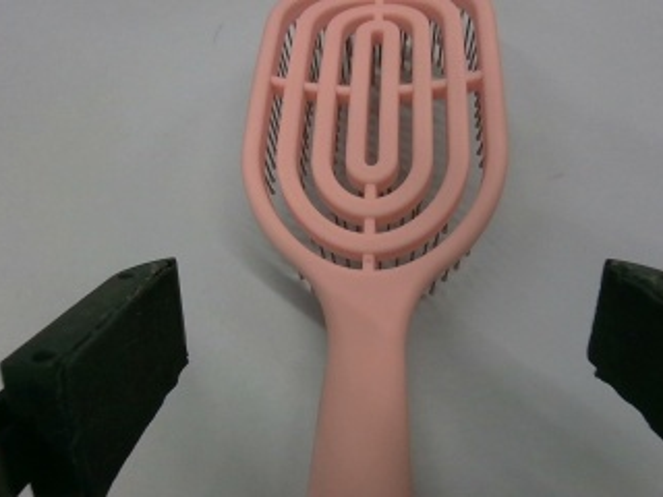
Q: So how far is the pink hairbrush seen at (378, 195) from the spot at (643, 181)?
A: 11.1 cm
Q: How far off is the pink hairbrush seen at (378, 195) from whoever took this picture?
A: 10.7 cm
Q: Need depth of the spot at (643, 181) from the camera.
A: 15.5 cm
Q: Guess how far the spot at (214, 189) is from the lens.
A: 16.0 cm
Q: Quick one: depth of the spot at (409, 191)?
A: 10.9 cm
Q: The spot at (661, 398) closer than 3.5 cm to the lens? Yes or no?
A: no
